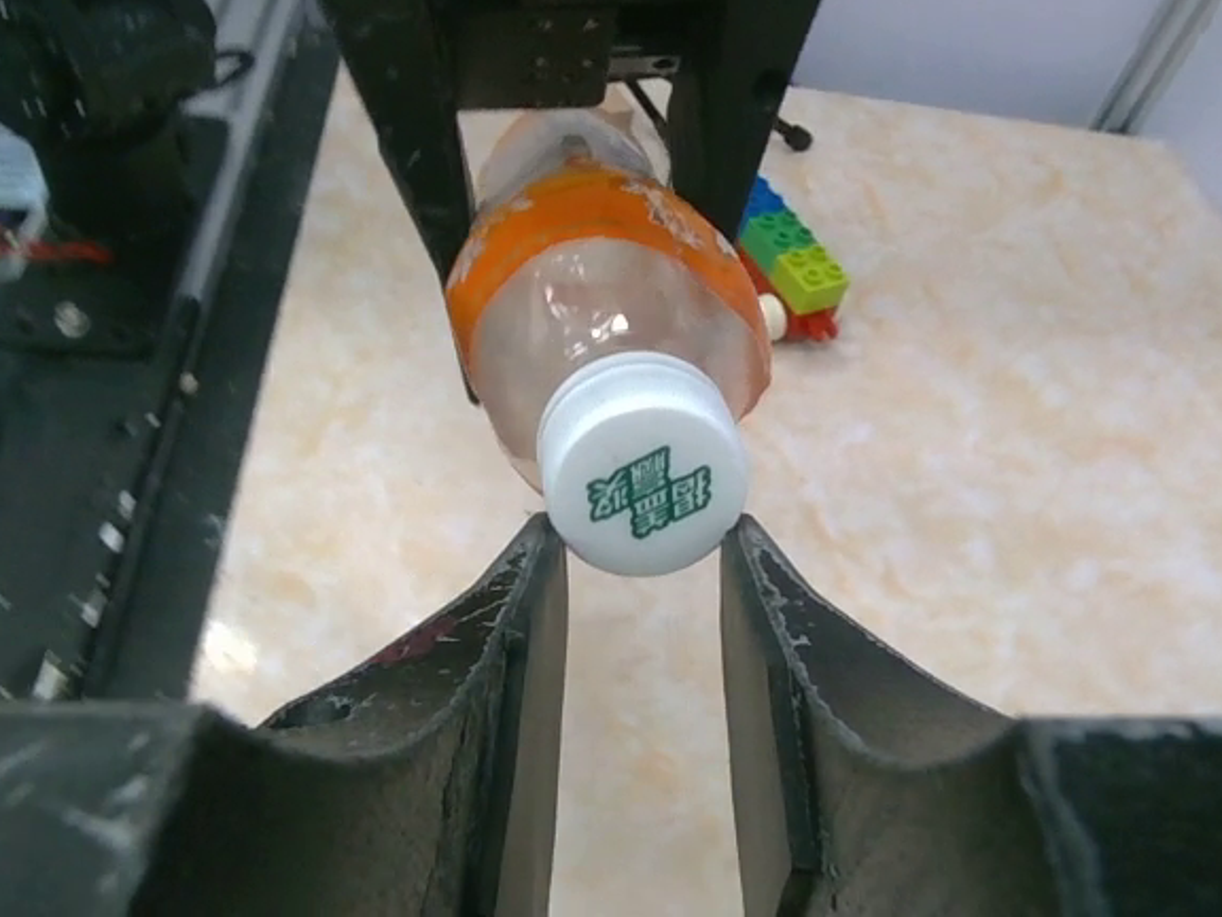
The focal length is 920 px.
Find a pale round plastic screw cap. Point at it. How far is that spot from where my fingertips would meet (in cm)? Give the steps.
Where the fingertips would meet: at (648, 540), depth ≈ 14.9 cm
Pale round plastic screw cap: at (637, 438), depth ≈ 12.7 cm
Forward = object depth − fingertip depth = 12.7 − 14.9 = -2.2 cm
Right of the fingertips ≈ -0.1 cm
Down from the fingertips ≈ -1.7 cm
Straight-line distance = √(forward² + right² + down²) = √((-2.2)² + (-0.1)² + (-1.7)²) = 2.8 cm
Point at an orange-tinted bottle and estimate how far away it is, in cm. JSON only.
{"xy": [607, 321], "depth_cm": 14.7}
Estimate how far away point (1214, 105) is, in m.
0.776
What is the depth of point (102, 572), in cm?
36.7
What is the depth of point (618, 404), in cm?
12.6
